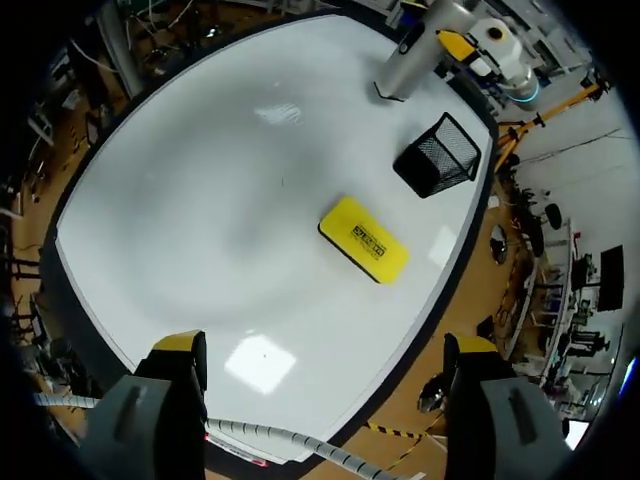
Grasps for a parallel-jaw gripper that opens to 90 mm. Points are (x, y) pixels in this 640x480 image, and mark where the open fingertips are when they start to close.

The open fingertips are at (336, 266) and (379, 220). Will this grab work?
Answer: Yes

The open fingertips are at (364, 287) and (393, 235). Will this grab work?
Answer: Yes

